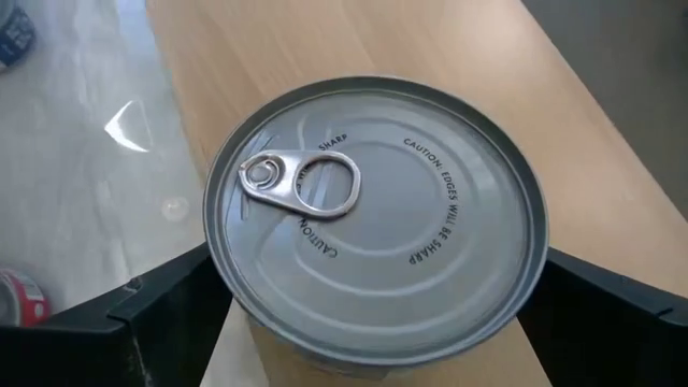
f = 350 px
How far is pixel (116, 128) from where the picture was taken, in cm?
About 28.4 centimeters
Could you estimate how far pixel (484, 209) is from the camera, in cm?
About 8.9 centimeters
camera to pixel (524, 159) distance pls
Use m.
About 0.092 meters
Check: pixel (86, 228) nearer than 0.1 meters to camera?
Nope
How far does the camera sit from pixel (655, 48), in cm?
About 49.7 centimeters
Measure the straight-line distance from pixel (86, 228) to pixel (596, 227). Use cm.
About 31.4 centimeters
